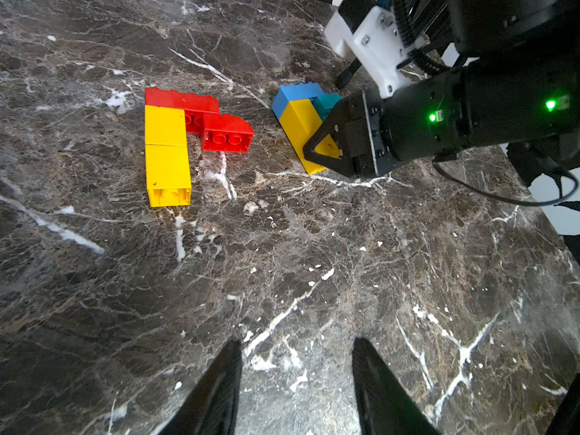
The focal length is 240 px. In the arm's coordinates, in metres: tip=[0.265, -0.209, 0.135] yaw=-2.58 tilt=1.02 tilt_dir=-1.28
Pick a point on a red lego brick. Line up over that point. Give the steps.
Red lego brick: pixel (228, 132)
Spot straight below the gripper: (233, 350)
Gap right in the picture ≈ -0.031 m
Gap up in the picture ≈ 0.174 m
Picture right, in the arm's axes = (cos(yaw), sin(yaw)) = (cos(-2.58), sin(-2.58)) = (-0.846, -0.533)
Picture up, in the arm's axes = (-sin(yaw), cos(yaw)) = (0.533, -0.846)
Move = gap right * picture right + gap up * picture up = -0.031 * (-0.846, -0.533) + 0.174 * (0.533, -0.846) = (0.119, -0.131) m
New position = tip + move = (0.265, -0.209) + (0.119, -0.131) = (0.384, -0.340) m
Distance to move = sqrt(0.119^2 + (-0.131)^2) = 0.177 m
Already lined up (within 0.02 m)? 0.177 >= 0.02, so no
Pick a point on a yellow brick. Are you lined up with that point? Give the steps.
Yellow brick: pixel (301, 121)
Spot straight below the gripper: (233, 350)
Gap right in the picture ≈ 0.046 m
Gap up in the picture ≈ 0.217 m
Picture right, in the arm's axes = (cos(yaw), sin(yaw)) = (cos(-2.58), sin(-2.58)) = (-0.846, -0.533)
Picture up, in the arm's axes = (-sin(yaw), cos(yaw)) = (0.533, -0.846)
Move = gap right * picture right + gap up * picture up = 0.046 * (-0.846, -0.533) + 0.217 * (0.533, -0.846) = (0.077, -0.208) m
New position = tip + move = (0.265, -0.209) + (0.077, -0.208) = (0.342, -0.417) m
Distance to move = sqrt(0.077^2 + (-0.208)^2) = 0.222 m
Lined up (within 0.02 m)? 0.222 >= 0.02, so no
